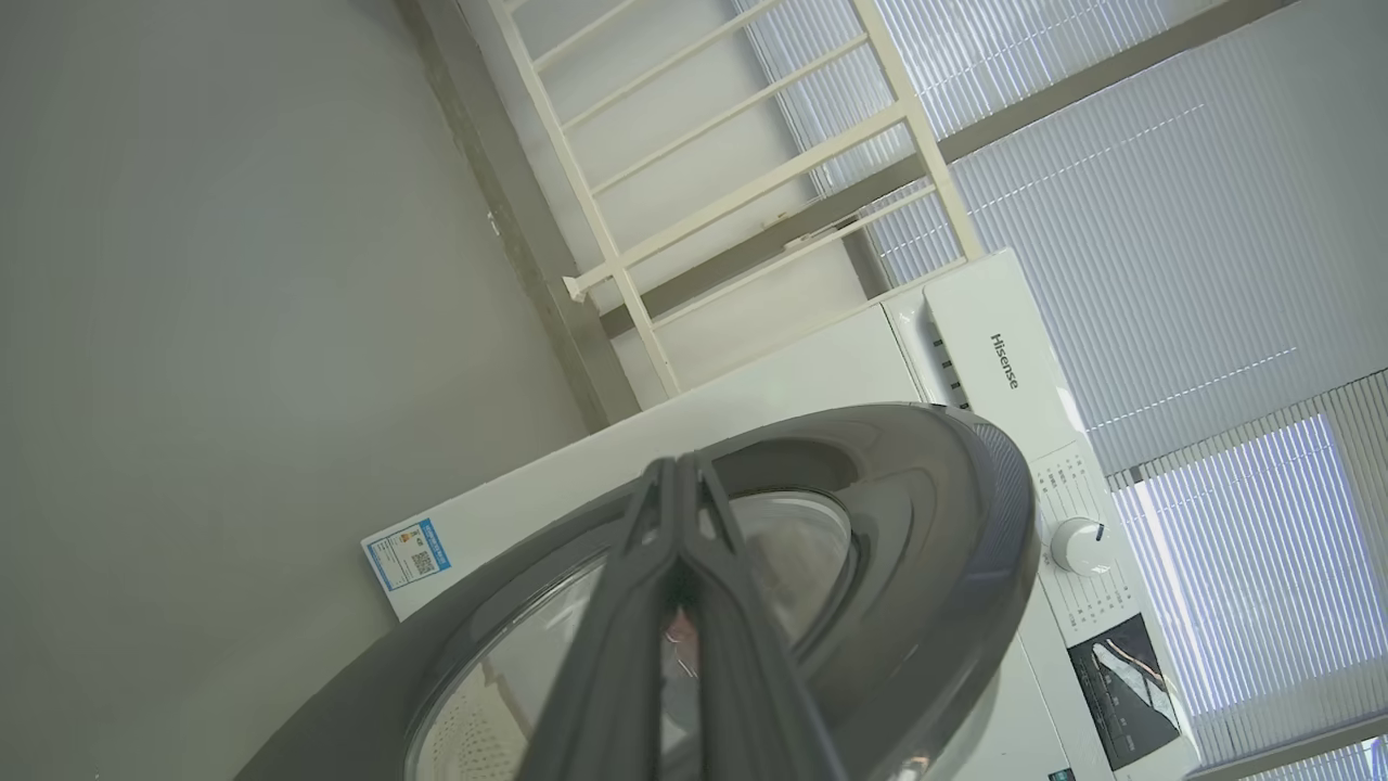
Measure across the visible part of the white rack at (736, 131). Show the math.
Actual size ≈ 74.8 cm
Endpoints: (577, 199), (902, 61)
Size in the image = √((902 - 577)² + (199 - 61)²) = 353 px
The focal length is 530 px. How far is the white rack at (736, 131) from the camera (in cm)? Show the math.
Depth = focal length · actual size / size in the image = 530 · 74.8 / 353 = 112.3 cm
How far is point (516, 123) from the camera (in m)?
1.285
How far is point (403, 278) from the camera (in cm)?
92.9
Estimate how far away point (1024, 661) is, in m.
0.479
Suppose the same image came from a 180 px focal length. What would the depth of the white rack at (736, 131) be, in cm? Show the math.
Depth = focal length · actual size / size in the image = 180 · 74.8 / 353 = 38.1 cm
